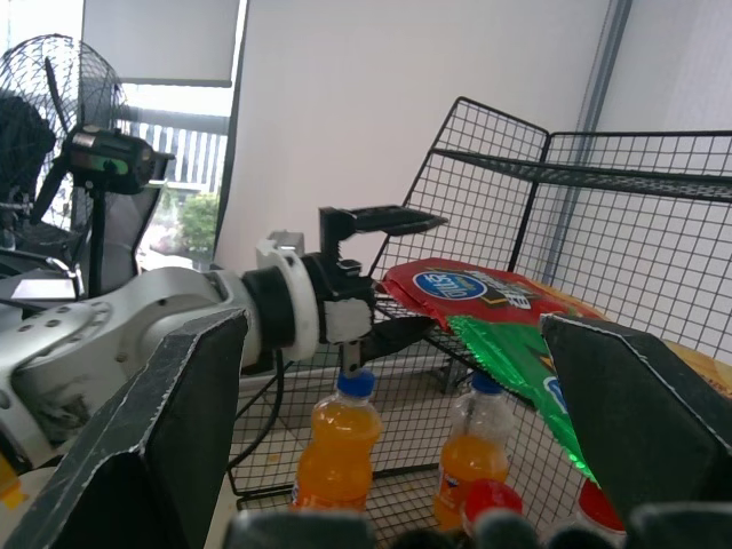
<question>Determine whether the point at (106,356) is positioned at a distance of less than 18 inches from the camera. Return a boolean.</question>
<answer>True</answer>
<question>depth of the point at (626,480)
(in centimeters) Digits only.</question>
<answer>7.4</answer>
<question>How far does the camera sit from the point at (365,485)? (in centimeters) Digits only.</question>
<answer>35.7</answer>
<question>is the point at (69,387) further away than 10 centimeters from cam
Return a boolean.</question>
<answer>True</answer>
